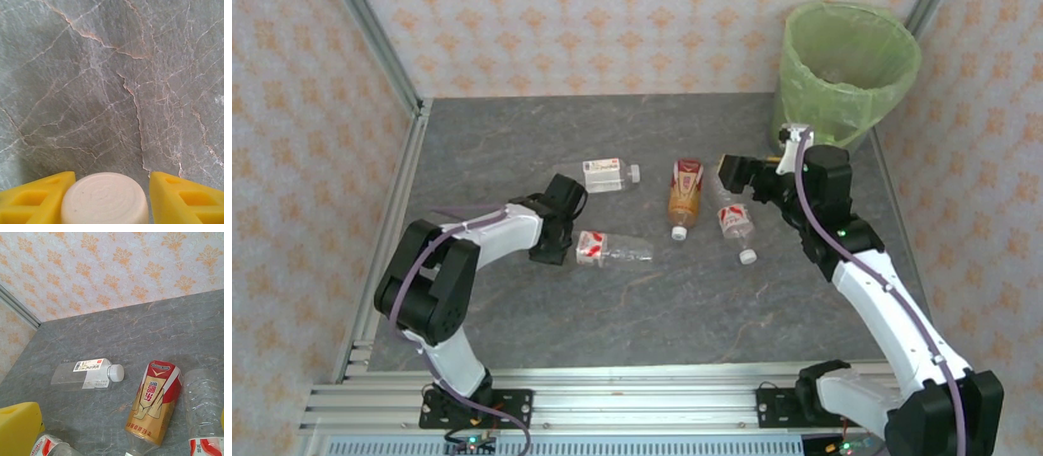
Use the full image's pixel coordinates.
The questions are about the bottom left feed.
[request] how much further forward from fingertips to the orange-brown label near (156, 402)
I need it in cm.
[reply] 16.0cm
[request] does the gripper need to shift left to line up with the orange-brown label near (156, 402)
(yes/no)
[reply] no
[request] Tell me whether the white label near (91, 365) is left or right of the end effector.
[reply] left
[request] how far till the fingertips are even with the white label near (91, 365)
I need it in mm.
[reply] 307mm
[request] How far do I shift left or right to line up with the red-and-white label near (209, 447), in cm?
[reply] right by 10.1cm
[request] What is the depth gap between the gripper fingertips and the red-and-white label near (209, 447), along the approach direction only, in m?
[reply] 0.082m
